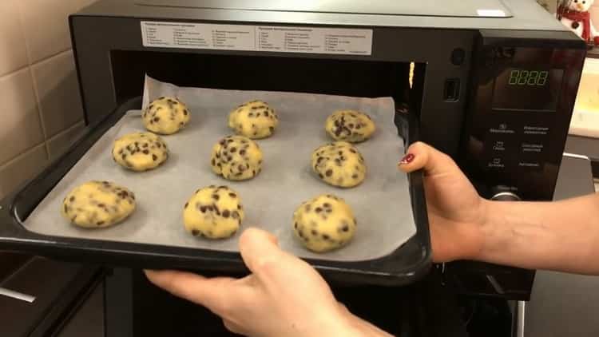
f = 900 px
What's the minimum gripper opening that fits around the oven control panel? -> 8.8 cm, roughly.
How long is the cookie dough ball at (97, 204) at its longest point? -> I'd put the cookie dough ball at (97, 204) at 5.9 cm.
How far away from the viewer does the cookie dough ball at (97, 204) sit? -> 71.6 cm or so.
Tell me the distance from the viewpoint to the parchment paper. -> About 78.6 cm from the camera.
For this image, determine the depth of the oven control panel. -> I'd estimate 77.9 cm.
